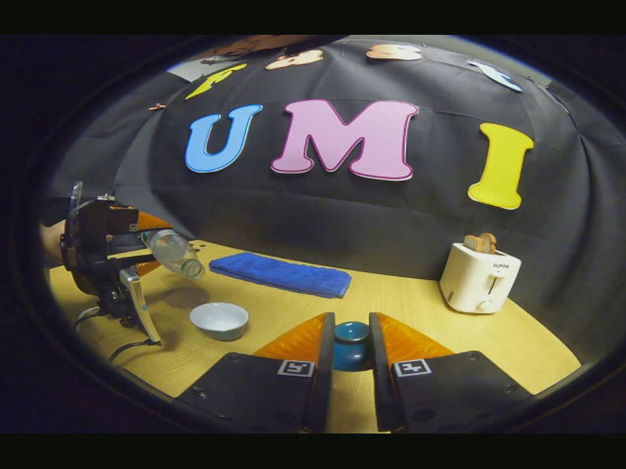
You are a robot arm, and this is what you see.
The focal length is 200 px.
The range from the camera to the teacup lid at (351, 344) is 10 cm.
Of point (241, 283) and point (302, 272), the camera is farther from point (302, 272).
Comparing point (304, 222) with point (317, 343), the object at greater depth is point (304, 222).
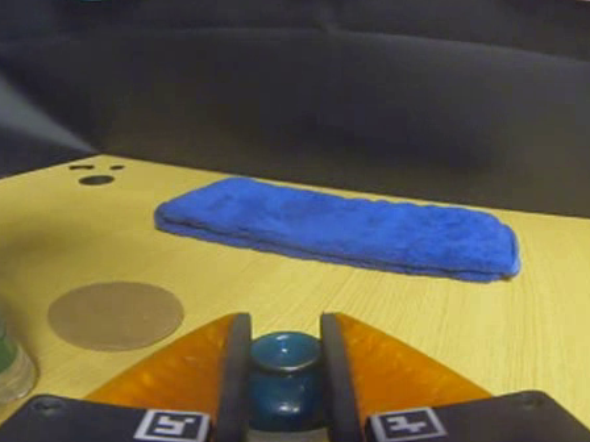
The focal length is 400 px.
The range from the camera to point (80, 262) is 31 cm.
Of point (298, 67) and the round coaster at (116, 313), the camera is farther from point (298, 67).
Comparing point (227, 396) with the whole teacup lid at (286, 383), the object at greater depth is the whole teacup lid at (286, 383).
